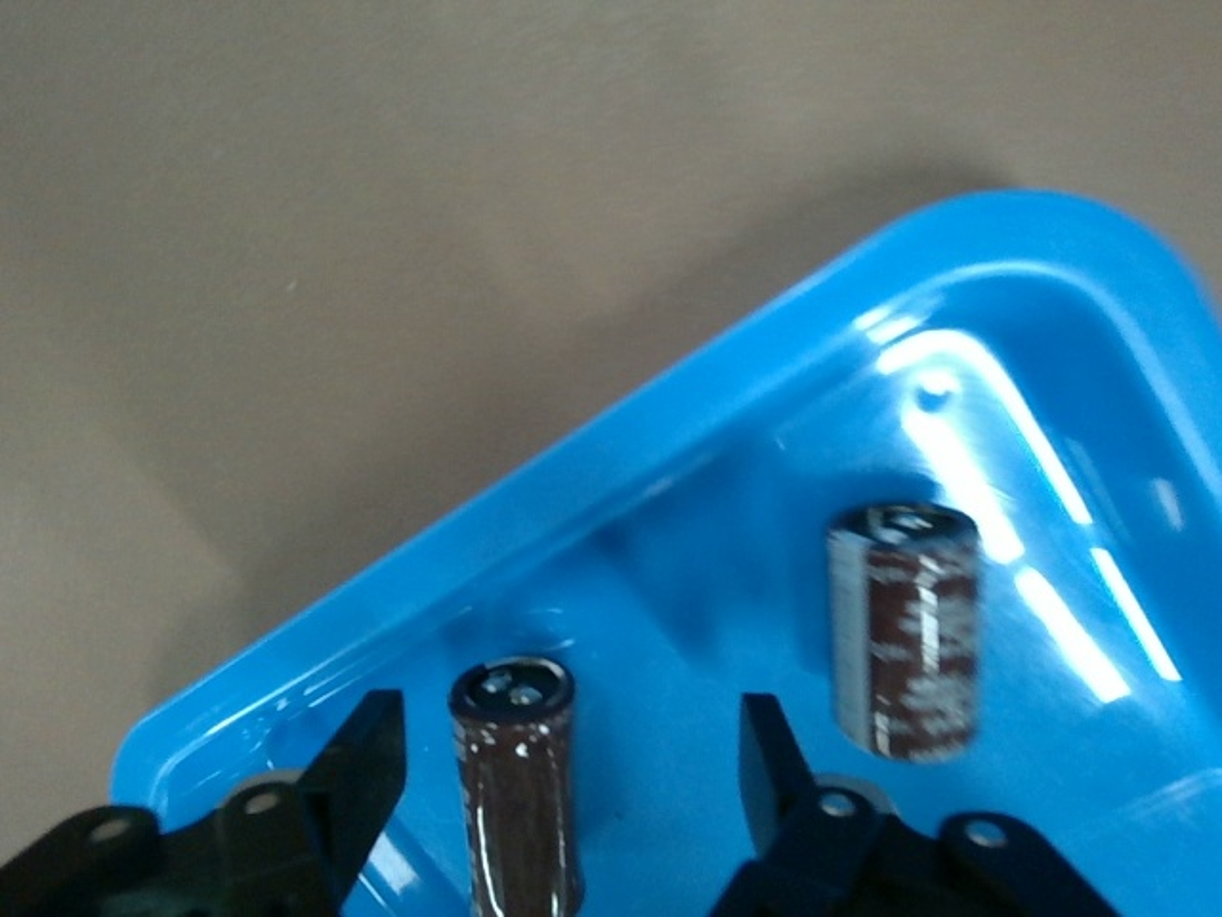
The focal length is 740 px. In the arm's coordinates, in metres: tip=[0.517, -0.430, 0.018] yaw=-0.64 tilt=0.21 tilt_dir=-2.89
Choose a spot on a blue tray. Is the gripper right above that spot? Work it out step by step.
Blue tray: pixel (1007, 362)
Where the gripper would land: (570, 746)
Offset right in the picture ≈ 0.089 m
Offset up in the picture ≈ 0.083 m
Picture right, in the arm's axes = (cos(yaw), sin(yaw)) = (cos(-0.64), sin(-0.64)) = (0.802, -0.597)
Picture up, in the arm's axes = (-sin(yaw), cos(yaw)) = (0.597, 0.802)
Move = offset right × picture right + offset up × picture up = 0.089 × (0.802, -0.597) + 0.083 × (0.597, 0.802) = (0.121, 0.013) m
Target = tip + move = (0.517, -0.430) + (0.121, 0.013) = (0.638, -0.417) m
Distance to move = √(0.121² + 0.013²) = 0.122 m
Lined up (within 0.02 m)? 0.122 ≥ 0.02, so no
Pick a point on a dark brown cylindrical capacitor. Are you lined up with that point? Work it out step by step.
Dark brown cylindrical capacitor: pixel (510, 705)
Where the gripper would land: (570, 746)
Offset right in the picture ≈ -0.014 m
Offset up in the picture ≈ 0.010 m
Picture right, in the arm's axes = (cos(yaw), sin(yaw)) = (cos(-0.64), sin(-0.64)) = (0.802, -0.597)
Picture up, in the arm's axes = (-sin(yaw), cos(yaw)) = (0.597, 0.802)
Move = offset right × picture right + offset up × picture up = -0.014 × (0.802, -0.597) + 0.010 × (0.597, 0.802) = (-0.005, 0.016) m
Target = tip + move = (0.517, -0.430) + (-0.005, 0.016) = (0.512, -0.414) m
Distance to move = √((-0.005)² + 0.016²) = 0.017 m
Lined up (within 0.02 m)? 0.017 < 0.02, so yes
